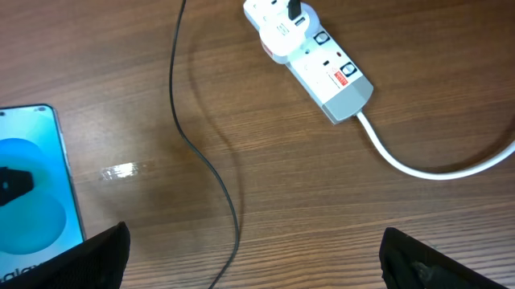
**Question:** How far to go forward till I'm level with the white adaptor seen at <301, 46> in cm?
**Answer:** 27.9 cm.

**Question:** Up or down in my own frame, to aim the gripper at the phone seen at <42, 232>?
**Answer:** Down.

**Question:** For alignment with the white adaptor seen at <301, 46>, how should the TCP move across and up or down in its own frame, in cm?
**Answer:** 5.7 cm to the right, 4.6 cm up.

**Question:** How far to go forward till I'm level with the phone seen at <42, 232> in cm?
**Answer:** 9.0 cm.

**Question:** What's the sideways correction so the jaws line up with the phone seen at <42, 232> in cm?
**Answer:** 17.6 cm to the left.

